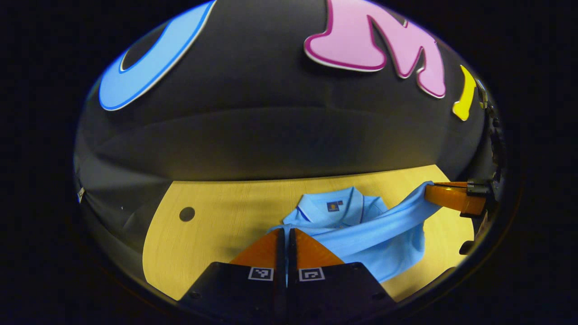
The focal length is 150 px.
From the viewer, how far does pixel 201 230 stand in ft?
0.885

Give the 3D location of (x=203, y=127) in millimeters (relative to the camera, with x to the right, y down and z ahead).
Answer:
(-136, -70, 196)

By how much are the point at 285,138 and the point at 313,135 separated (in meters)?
0.049

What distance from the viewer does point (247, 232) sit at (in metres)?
0.281

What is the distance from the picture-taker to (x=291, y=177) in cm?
37.4

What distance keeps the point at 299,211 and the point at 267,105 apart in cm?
26.1

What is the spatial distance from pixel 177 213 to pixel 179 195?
78mm

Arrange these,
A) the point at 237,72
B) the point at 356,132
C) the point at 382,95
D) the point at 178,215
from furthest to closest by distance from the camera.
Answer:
1. the point at 178,215
2. the point at 356,132
3. the point at 382,95
4. the point at 237,72

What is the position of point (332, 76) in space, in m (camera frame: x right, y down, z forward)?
(0.055, -0.126, 0.141)

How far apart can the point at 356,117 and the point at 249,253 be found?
24.6 cm

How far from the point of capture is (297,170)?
0.339 m

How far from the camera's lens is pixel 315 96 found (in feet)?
0.561

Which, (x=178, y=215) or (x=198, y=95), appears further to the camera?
(x=178, y=215)

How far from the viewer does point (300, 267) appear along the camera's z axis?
70mm

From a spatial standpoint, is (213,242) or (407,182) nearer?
(213,242)

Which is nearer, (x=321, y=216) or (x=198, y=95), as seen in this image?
(x=198, y=95)

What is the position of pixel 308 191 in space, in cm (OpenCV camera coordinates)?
(5.3, 7.6, 37.3)

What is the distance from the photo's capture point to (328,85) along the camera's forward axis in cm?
15.5

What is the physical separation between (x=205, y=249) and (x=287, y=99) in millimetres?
368

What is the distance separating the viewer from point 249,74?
5.22 inches

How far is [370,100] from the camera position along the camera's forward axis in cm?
17.2

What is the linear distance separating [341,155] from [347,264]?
262 mm

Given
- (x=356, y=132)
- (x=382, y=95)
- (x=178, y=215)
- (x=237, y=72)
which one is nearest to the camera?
(x=237, y=72)
